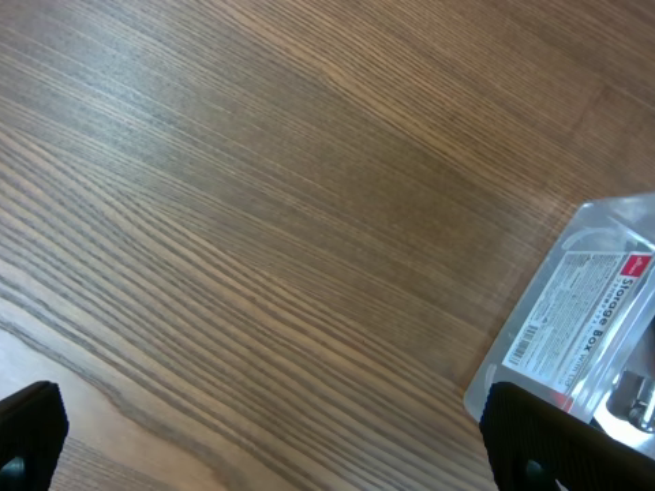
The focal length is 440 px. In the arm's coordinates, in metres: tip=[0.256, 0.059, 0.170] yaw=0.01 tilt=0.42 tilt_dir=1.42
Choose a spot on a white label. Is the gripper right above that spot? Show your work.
White label: at (594, 278)
Spot straight below the gripper: (256, 287)
Offset right in the picture: about 0.181 m
Offset up in the picture: about 0.012 m
Picture right, in the arm's axes = (cos(yaw), sin(yaw)) = (cos(0.01), sin(0.01)) = (1.000, 0.010)
Picture up, in the arm's axes = (-sin(yaw), cos(yaw)) = (-0.010, 1.000)
Move = offset right * picture right + offset up * picture up = 0.181 * (1.000, 0.010) + 0.012 * (-0.010, 1.000) = (0.181, 0.014) m
Goal = tip + move = (0.256, 0.059) + (0.181, 0.014) = (0.437, 0.073) m
Length of the move = sqrt(0.181^2 + 0.014^2) = 0.182 m
Lined up (within 0.02 m)? 0.182 >= 0.02, so no
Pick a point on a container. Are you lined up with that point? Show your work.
Container: at (575, 345)
Spot straight below the gripper: (256, 287)
Offset right in the picture: about 0.161 m
Offset up in the picture: about -0.021 m
Picture right, in the arm's axes = (cos(yaw), sin(yaw)) = (cos(0.01), sin(0.01)) = (1.000, 0.010)
Picture up, in the arm's axes = (-sin(yaw), cos(yaw)) = (-0.010, 1.000)
Move = offset right * picture right + offset up * picture up = 0.161 * (1.000, 0.010) + (-0.021) * (-0.010, 1.000) = (0.161, -0.019) m
Goal = tip + move = (0.256, 0.059) + (0.161, -0.019) = (0.417, 0.040) m
Length of the move = sqrt(0.161^2 + (-0.019)^2) = 0.162 m
Lined up (within 0.02 m)? 0.162 >= 0.02, so no
